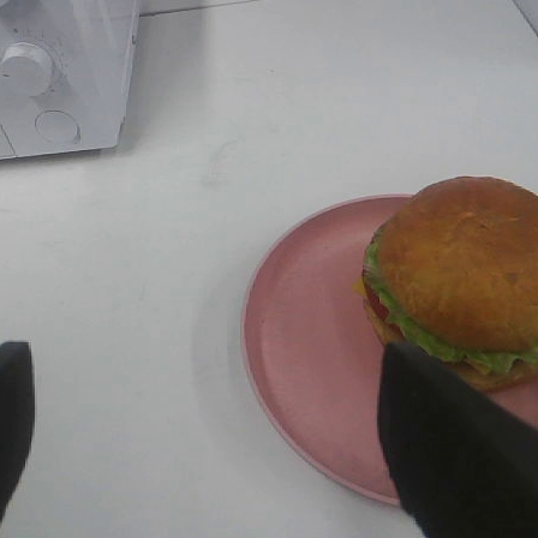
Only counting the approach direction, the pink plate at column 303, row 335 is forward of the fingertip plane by 9 inches.
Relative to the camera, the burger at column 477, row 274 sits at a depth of 12 inches.
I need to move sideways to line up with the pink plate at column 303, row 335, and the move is 3 inches to the right.
